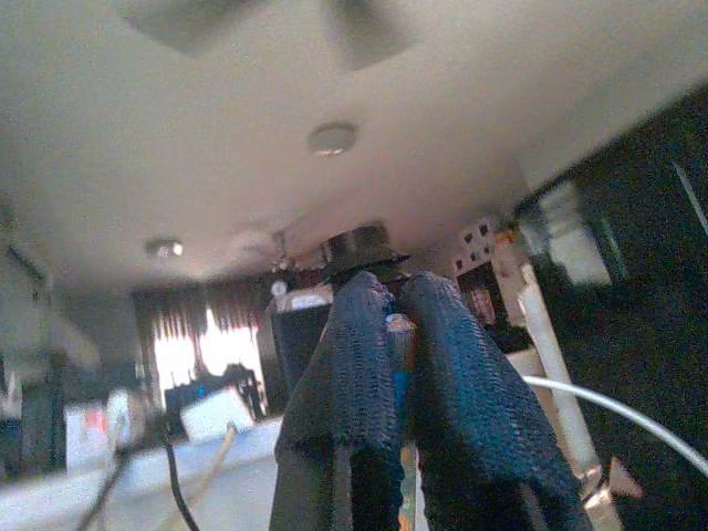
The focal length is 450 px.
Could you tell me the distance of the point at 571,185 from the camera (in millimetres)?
536

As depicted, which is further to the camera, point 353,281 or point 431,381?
point 353,281

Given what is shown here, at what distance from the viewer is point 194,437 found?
471 mm

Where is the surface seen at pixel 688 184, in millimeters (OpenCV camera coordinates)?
(321, -80, 427)

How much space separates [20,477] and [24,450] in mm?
34

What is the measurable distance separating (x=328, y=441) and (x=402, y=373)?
2.2cm

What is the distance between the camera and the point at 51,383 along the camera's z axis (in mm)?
525

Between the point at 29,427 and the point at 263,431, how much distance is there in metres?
0.263

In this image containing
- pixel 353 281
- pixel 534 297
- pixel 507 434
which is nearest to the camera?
pixel 507 434

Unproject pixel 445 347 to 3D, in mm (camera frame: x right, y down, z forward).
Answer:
(13, 13, 69)

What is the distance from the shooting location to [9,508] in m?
0.416

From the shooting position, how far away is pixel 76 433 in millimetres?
506

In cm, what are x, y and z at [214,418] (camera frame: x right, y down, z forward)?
(-15.7, 16.6, 48.2)

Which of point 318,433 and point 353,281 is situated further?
point 353,281

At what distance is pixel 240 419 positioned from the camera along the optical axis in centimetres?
49.2

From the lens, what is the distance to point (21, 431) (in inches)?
19.50

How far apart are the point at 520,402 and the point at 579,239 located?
0.540 metres

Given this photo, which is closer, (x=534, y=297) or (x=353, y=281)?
(x=353, y=281)

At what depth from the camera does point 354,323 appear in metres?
0.072

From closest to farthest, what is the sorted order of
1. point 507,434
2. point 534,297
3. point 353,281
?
point 507,434 → point 353,281 → point 534,297

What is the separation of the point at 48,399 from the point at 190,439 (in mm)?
192

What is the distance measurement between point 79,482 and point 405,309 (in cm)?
49.7

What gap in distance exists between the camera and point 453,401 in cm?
6.2
